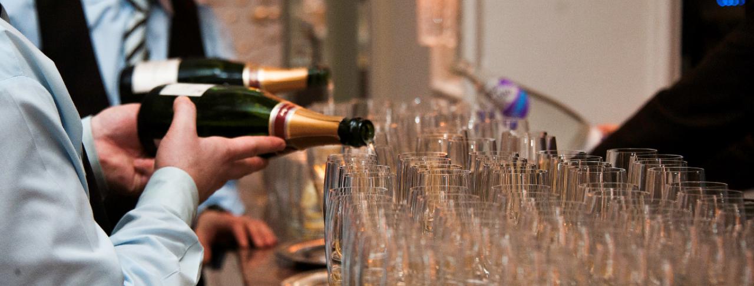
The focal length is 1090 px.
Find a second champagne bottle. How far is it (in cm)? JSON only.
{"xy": [248, 118], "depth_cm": 135.0}
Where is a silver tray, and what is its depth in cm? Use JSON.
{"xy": [304, 252], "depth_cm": 156.0}
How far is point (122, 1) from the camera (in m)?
1.93
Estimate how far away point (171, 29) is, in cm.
205.0
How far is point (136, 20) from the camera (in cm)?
193.2
